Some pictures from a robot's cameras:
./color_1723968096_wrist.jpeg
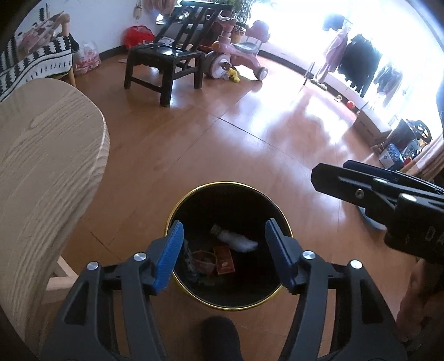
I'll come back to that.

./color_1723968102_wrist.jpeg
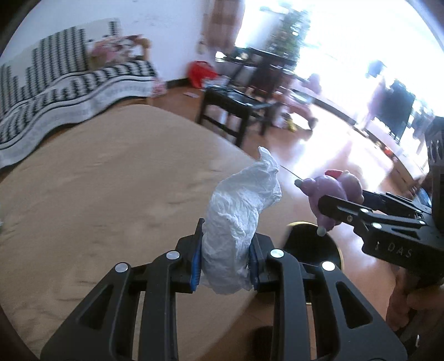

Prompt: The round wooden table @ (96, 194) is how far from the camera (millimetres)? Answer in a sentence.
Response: Relative to the camera, the round wooden table @ (96, 194) sits at a depth of 202 mm.

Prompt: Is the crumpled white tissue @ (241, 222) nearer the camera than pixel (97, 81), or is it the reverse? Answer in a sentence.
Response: Of the two, the crumpled white tissue @ (241, 222) and pixel (97, 81), the one nearest the camera is the crumpled white tissue @ (241, 222).

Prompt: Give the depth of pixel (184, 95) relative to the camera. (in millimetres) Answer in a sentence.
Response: Pixel (184, 95) is at a depth of 1662 mm.

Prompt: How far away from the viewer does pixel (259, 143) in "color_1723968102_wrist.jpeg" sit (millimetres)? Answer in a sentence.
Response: Pixel (259, 143) in "color_1723968102_wrist.jpeg" sits 1201 mm from the camera.

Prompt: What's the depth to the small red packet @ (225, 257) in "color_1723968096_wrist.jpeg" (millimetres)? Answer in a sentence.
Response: Relative to the camera, the small red packet @ (225, 257) in "color_1723968096_wrist.jpeg" sits at a depth of 467 mm.

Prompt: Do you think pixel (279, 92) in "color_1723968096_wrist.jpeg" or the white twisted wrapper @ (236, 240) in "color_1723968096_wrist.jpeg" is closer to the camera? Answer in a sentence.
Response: Of pixel (279, 92) in "color_1723968096_wrist.jpeg" and the white twisted wrapper @ (236, 240) in "color_1723968096_wrist.jpeg", nearest the camera position is the white twisted wrapper @ (236, 240) in "color_1723968096_wrist.jpeg".

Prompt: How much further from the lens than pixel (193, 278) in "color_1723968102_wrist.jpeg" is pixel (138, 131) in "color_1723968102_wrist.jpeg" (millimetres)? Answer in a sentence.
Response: Pixel (138, 131) in "color_1723968102_wrist.jpeg" sits deeper in the scene than pixel (193, 278) in "color_1723968102_wrist.jpeg", by 255 mm.

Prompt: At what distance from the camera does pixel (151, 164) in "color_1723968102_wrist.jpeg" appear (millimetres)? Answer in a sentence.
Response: Relative to the camera, pixel (151, 164) in "color_1723968102_wrist.jpeg" sits at a depth of 263 mm.

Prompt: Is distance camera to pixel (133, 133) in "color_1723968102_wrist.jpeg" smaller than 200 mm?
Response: no

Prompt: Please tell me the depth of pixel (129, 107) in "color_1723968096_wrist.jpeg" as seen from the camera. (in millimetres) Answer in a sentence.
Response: Seen from the camera, pixel (129, 107) in "color_1723968096_wrist.jpeg" lies at a depth of 792 mm.

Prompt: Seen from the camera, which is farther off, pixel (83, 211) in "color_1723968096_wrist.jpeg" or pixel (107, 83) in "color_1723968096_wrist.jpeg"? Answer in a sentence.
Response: Given pixel (83, 211) in "color_1723968096_wrist.jpeg" and pixel (107, 83) in "color_1723968096_wrist.jpeg", the farther one from the lens is pixel (107, 83) in "color_1723968096_wrist.jpeg".

